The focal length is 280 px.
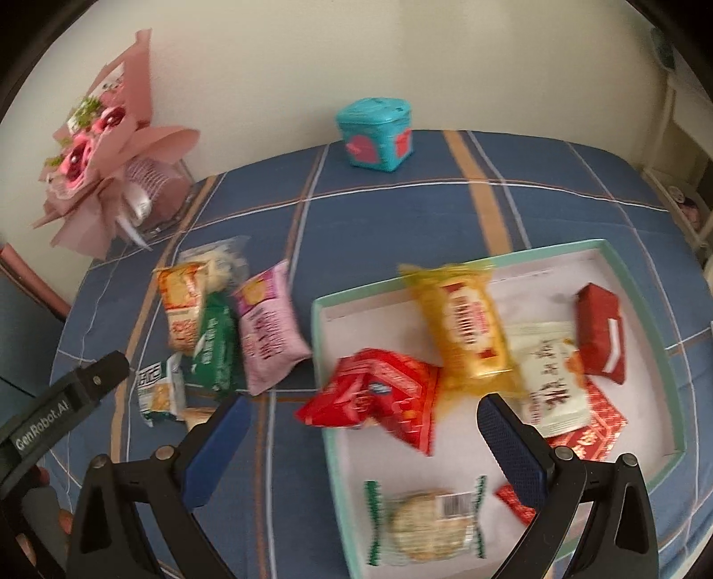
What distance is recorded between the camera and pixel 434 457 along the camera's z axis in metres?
0.163

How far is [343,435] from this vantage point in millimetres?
181

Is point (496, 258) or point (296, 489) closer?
point (296, 489)

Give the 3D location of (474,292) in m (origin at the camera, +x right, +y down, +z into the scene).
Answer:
(0.071, -0.013, 0.161)

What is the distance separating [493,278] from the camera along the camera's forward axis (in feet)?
0.706

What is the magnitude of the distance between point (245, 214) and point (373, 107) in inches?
8.41

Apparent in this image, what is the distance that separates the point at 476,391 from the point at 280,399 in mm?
146

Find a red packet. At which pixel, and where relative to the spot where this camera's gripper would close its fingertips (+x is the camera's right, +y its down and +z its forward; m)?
[379, 397], offset (0.009, 0.009, 0.015)

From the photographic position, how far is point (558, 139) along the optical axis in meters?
0.322

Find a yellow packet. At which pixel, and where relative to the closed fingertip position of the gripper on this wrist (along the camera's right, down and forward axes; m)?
(468, 330), offset (0.062, -0.027, 0.022)

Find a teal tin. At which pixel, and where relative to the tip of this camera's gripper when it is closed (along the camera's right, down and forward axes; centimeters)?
(377,134), offset (1.8, -24.4, 13.9)

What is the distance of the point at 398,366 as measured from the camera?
0.158 m

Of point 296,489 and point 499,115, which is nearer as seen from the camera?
point 296,489

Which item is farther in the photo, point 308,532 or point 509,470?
point 308,532

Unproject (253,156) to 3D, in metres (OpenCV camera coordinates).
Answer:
(-0.189, -0.278, 0.400)

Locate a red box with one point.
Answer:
(600, 334)

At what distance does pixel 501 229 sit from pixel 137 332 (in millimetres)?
450

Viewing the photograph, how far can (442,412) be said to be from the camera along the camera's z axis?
177 millimetres

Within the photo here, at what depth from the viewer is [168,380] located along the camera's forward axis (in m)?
0.201

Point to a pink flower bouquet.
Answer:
(98, 152)

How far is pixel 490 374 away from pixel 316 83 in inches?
17.03

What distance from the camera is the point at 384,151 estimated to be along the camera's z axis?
0.290 m

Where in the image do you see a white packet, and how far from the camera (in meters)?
(551, 379), 0.148 meters
